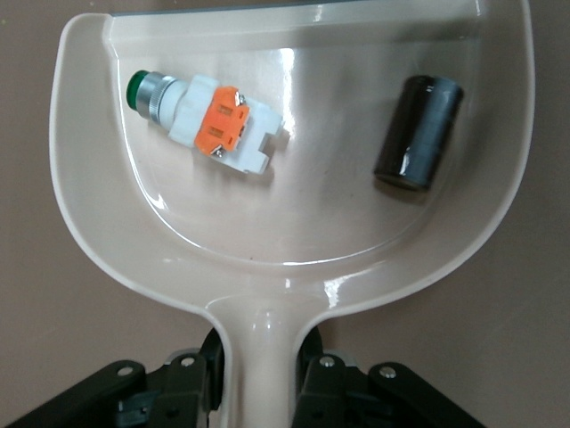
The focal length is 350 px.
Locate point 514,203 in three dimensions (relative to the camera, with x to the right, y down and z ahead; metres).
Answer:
(0.125, -0.008, 0.189)

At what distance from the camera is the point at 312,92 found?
0.199 m

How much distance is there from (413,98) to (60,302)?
0.806ft

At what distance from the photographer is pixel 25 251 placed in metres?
0.224

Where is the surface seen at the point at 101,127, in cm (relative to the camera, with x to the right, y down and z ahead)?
(-10.7, -5.2, 19.7)

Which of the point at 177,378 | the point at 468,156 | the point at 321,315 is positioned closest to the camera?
the point at 177,378

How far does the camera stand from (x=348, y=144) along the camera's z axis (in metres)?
0.197

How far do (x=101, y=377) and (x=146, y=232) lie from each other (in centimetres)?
9.3

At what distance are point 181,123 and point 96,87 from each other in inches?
2.44

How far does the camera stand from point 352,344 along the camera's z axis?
0.652 ft

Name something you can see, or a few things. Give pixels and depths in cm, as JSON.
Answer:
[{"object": "block", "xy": [419, 133], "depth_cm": 17.5}, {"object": "connector", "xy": [209, 126], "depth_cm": 18.1}, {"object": "dustpan", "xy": [294, 204], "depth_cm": 20.0}]

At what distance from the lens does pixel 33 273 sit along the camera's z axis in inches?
8.79

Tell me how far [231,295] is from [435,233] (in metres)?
0.106

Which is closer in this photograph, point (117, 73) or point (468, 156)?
point (468, 156)

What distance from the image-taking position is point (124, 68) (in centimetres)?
20.9

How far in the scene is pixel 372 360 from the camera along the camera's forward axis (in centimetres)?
19.7

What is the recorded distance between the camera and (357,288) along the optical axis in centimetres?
15.4

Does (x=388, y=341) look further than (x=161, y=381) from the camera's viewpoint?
Yes
